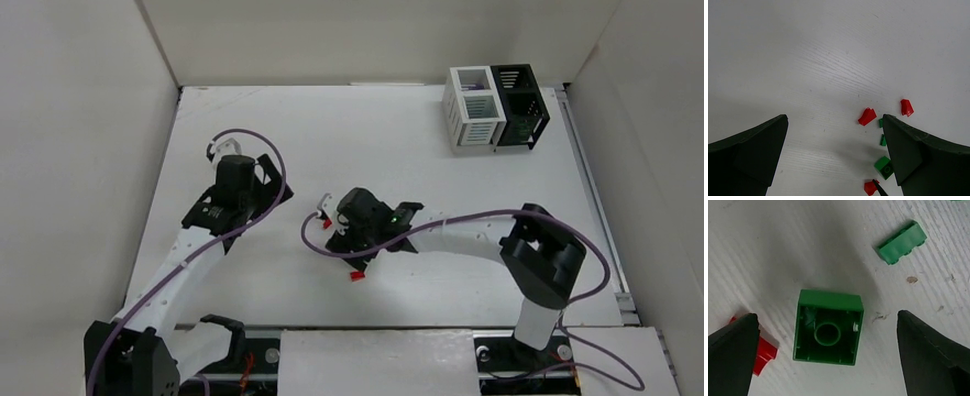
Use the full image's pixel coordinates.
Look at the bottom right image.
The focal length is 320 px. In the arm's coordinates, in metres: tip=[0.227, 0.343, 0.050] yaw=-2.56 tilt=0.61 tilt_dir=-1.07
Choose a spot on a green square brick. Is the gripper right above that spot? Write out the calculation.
Green square brick: at (827, 327)
Where the gripper would land: (827, 314)
Gap right in the image ≈ 0.000 m
Gap up in the image ≈ -0.009 m
Image right, in the arm's axes = (cos(yaw), sin(yaw)) = (cos(-2.56), sin(-2.56)) = (-0.836, -0.549)
Image up, in the arm's axes = (-sin(yaw), cos(yaw)) = (0.549, -0.836)
Move = gap right · image right + gap up · image up = 0.000 · (-0.836, -0.549) + (-0.009) · (0.549, -0.836) = (-0.005, 0.008) m
Target = tip + move = (0.227, 0.343) + (-0.005, 0.008) = (0.222, 0.351) m
Distance to move = √((-0.005)² + 0.008²) = 0.009 m
Lined up (within 0.02 m)? 0.009 < 0.02, so yes
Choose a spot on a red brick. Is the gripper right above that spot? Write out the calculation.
Red brick: at (764, 351)
Where the gripper would land: (827, 314)
Gap right in the image ≈ -0.036 m
Gap up in the image ≈ -0.027 m
Image right, in the arm's axes = (cos(yaw), sin(yaw)) = (cos(-2.56), sin(-2.56)) = (-0.836, -0.549)
Image up, in the arm's axes = (-sin(yaw), cos(yaw)) = (0.549, -0.836)
Move = gap right · image right + gap up · image up = -0.036 · (-0.836, -0.549) + (-0.027) · (0.549, -0.836) = (0.015, 0.042) m
Target = tip + move = (0.227, 0.343) + (0.015, 0.042) = (0.242, 0.385) m
Distance to move = √(0.015² + 0.042²) = 0.045 m
Lined up (within 0.02 m)? 0.045 ≥ 0.02, so no
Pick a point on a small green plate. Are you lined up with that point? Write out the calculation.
Small green plate: at (901, 242)
Where the gripper would land: (827, 314)
Gap right in the image ≈ 0.038 m
Gap up in the image ≈ 0.032 m
Image right, in the arm's axes = (cos(yaw), sin(yaw)) = (cos(-2.56), sin(-2.56)) = (-0.836, -0.549)
Image up, in the arm's axes = (-sin(yaw), cos(yaw)) = (0.549, -0.836)
Move = gap right · image right + gap up · image up = 0.038 · (-0.836, -0.549) + 0.032 · (0.549, -0.836) = (-0.014, -0.048) m
Target = tip + move = (0.227, 0.343) + (-0.014, -0.048) = (0.213, 0.295) m
Distance to move = √((-0.014)² + (-0.048)²) = 0.050 m
Lined up (within 0.02 m)? 0.050 ≥ 0.02, so no
